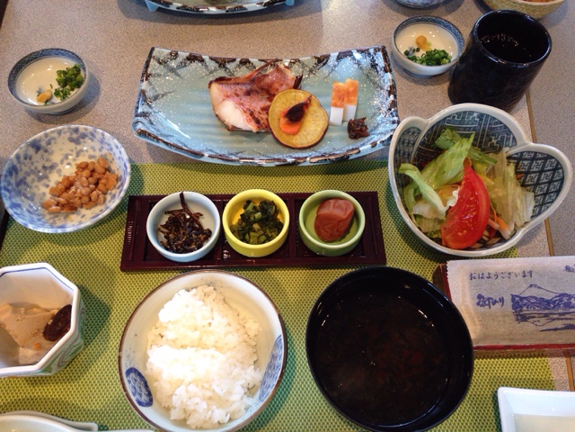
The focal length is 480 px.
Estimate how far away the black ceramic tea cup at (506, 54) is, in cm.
47.8
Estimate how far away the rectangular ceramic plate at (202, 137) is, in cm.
51.1
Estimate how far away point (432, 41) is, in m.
0.562
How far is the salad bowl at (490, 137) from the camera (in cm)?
42.9
